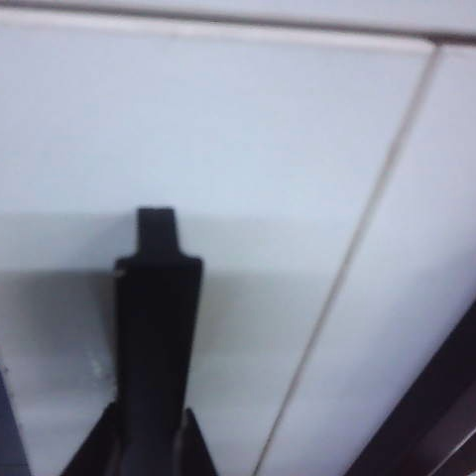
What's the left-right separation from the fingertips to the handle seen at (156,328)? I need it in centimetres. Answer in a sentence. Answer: The lateral move that lines the hand up with the handle seen at (156,328) is 0.4 centimeters to the right.
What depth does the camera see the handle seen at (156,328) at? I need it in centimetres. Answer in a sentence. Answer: The distance from the camera to the handle seen at (156,328) is 8.1 centimeters.
